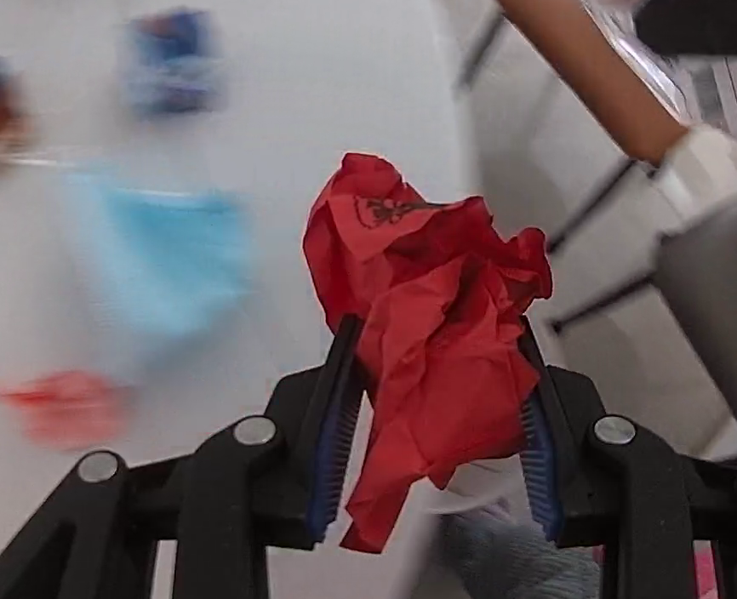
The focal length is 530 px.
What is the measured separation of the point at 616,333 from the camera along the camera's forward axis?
43.86 inches

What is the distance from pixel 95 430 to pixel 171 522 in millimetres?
189

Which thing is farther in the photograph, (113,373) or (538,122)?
(538,122)

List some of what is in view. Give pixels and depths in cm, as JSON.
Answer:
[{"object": "light blue face mask", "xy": [171, 252], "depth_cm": 22.0}, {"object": "small red scrap", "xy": [60, 401], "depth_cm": 22.0}, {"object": "crumpled red paper wad", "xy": [435, 303], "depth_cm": 9.7}]

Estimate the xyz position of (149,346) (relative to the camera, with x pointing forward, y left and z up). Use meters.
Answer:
(0.248, 0.110, -0.027)

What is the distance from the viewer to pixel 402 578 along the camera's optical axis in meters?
0.232

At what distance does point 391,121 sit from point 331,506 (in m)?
0.265

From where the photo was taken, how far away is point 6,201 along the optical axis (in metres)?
0.257

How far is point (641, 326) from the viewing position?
44.37 inches

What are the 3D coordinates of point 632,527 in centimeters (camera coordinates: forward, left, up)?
(5.7, -3.2, -3.1)

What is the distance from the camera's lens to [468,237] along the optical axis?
0.359 feet

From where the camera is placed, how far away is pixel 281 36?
12.34 inches

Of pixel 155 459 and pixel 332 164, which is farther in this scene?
pixel 332 164

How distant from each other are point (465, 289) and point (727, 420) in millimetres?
1364

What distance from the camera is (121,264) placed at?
0.641ft

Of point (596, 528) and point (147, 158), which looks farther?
point (147, 158)

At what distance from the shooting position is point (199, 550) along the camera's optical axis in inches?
2.32

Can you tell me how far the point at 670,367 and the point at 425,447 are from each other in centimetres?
124.6
